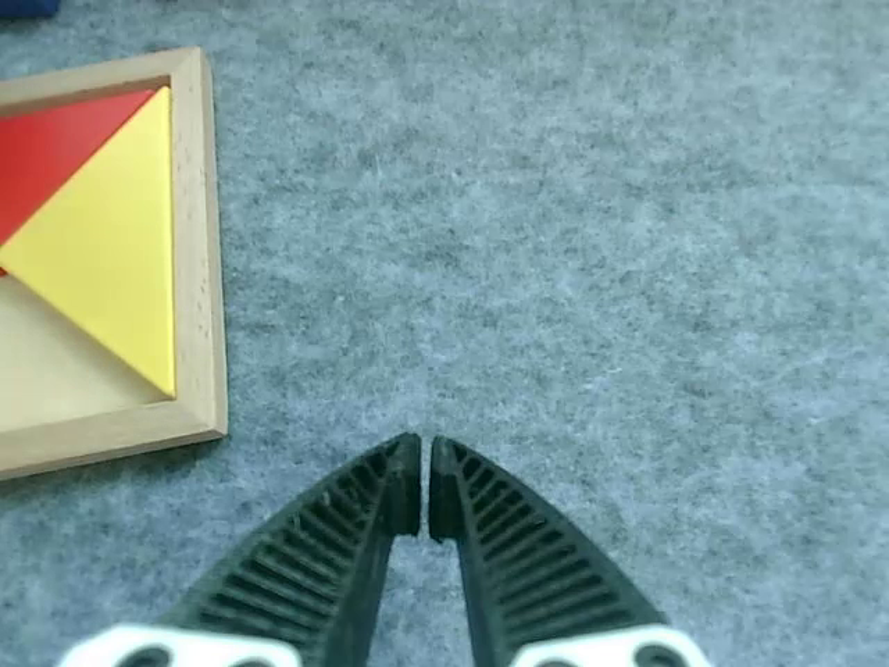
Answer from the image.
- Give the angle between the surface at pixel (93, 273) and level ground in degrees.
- 2 deg
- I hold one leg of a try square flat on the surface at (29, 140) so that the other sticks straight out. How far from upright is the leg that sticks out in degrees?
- 1 deg
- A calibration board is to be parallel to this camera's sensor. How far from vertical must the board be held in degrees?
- 70 deg
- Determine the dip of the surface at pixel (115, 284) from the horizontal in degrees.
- 2 deg
